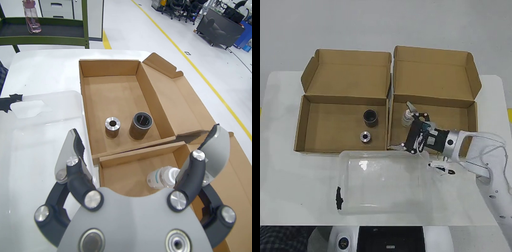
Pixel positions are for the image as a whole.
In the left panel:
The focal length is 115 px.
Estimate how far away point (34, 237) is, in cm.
19.1
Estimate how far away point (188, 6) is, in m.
3.241
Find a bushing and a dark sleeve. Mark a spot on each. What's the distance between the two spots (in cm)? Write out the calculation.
Bushing: pixel (112, 127), depth ≈ 28.7 cm
Dark sleeve: pixel (140, 129), depth ≈ 28.5 cm
Difference across the image ≈ 6.9 cm
Depth difference = 28.7 − 28.5 = 0.2 cm
Straight-line distance = √(difference across the image² + depth difference²) = √(6.9² + 0.2²) = 6.9 cm
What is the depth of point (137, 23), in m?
2.404
